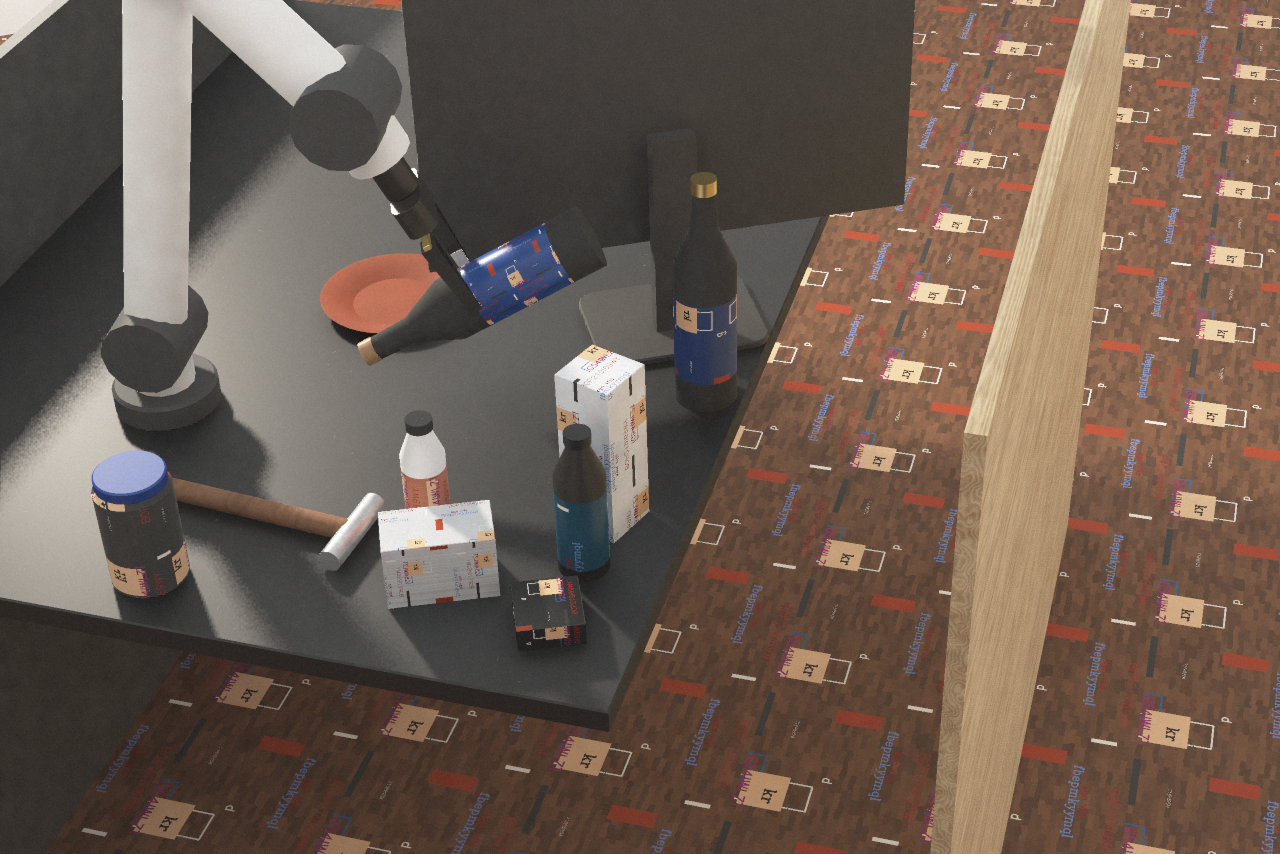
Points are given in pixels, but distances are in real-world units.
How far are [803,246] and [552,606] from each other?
0.820 metres

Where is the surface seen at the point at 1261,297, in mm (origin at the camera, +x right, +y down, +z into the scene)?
(1270, -265, 4273)

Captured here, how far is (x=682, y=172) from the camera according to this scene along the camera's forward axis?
8.276 ft

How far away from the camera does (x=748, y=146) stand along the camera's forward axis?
100.53 inches

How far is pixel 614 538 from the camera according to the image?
2.326 m

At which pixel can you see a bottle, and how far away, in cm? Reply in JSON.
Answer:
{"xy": [423, 463], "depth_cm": 227.1}

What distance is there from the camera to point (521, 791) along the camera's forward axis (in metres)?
3.220

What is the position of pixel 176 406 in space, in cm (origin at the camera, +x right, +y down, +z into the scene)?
(-55.6, -2.5, 250.8)

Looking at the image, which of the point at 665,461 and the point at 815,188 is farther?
the point at 815,188

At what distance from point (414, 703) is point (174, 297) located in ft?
3.688

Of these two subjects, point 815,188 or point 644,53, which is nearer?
point 644,53

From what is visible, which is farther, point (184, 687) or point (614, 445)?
point (184, 687)

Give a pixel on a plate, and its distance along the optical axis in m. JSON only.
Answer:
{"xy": [376, 291], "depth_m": 2.757}

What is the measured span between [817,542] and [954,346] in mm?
678

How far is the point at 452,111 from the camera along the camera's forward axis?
2436 mm

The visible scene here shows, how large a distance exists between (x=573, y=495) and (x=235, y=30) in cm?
60.3

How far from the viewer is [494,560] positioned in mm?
2233

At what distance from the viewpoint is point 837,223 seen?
4.555 meters

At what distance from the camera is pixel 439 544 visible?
221.1 cm
